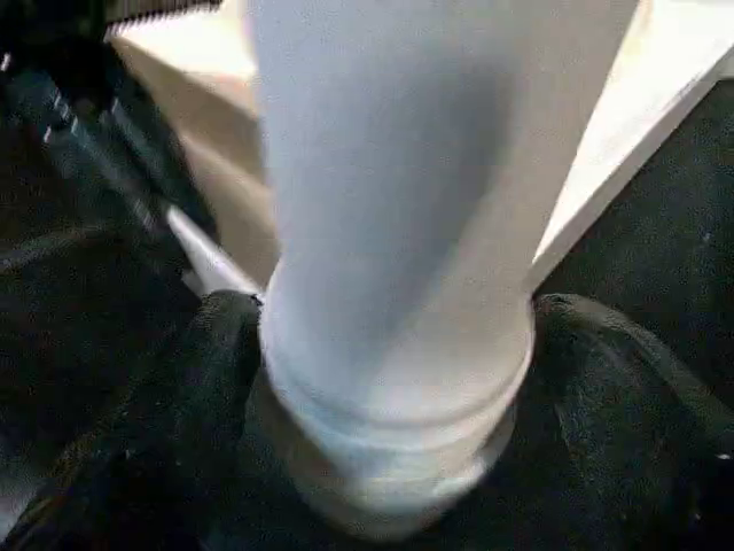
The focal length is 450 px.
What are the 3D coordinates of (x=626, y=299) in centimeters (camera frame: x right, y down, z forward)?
(11.1, 0.8, 19.5)

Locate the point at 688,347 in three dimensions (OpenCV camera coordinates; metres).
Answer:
(0.131, 0.027, 0.184)

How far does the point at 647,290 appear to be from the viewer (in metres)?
0.200

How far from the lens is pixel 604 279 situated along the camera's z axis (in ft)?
0.642

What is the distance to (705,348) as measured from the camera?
18.4cm

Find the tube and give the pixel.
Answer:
(390, 230)

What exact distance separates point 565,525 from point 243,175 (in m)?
0.197

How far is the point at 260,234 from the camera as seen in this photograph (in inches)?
8.01

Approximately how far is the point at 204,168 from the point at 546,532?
211mm

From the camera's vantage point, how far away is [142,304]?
174 mm

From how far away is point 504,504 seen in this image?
0.455 ft

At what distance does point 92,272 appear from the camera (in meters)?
0.182

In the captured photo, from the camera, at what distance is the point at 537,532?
13.6 cm
